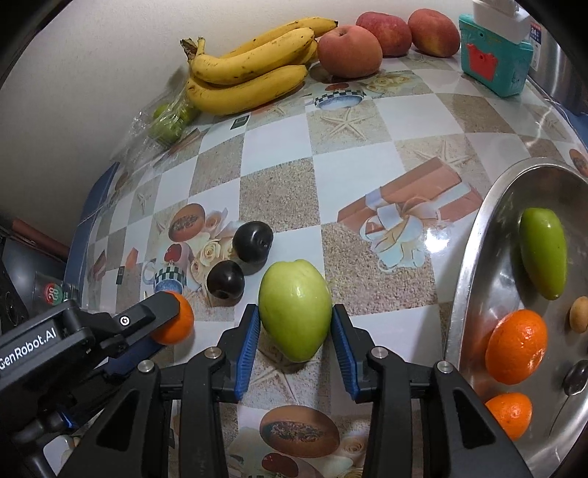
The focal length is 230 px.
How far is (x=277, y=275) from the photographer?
0.109 metres

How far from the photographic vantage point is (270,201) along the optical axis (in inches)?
6.62

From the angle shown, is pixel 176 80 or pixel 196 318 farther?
pixel 176 80

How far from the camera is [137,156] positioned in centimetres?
32.2

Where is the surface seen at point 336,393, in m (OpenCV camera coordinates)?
(0.025, 0.081, 0.110)

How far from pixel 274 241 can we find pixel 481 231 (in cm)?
12.8

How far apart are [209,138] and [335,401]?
0.945ft

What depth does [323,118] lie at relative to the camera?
0.177 meters

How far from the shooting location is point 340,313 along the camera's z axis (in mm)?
108

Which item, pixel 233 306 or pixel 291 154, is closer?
pixel 233 306

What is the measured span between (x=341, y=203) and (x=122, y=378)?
0.189 metres

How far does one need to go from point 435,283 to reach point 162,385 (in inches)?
5.52

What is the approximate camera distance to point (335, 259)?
0.136 metres

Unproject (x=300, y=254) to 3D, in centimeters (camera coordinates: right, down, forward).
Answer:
(0.5, 0.1, 14.6)

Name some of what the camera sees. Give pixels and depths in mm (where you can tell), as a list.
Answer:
- steel tray (474, 257): 78 mm
- teal power strip (493, 62)
- green fruit (543, 252)

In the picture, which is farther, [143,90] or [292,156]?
[143,90]

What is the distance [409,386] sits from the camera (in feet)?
0.184

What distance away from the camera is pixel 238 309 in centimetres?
15.0
